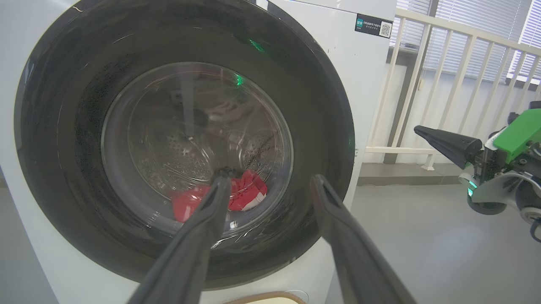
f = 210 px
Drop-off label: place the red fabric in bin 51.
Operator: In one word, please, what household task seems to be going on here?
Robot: Laundry
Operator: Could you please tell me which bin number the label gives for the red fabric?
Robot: The label says the red fabric should go in bin 51.
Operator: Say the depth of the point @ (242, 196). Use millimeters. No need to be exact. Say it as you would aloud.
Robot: four hundred eleven millimetres
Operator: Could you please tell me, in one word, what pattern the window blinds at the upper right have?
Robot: Striped
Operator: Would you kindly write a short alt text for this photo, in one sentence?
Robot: A robot gripper in front of a front-loading washing machine with red fabric inside.
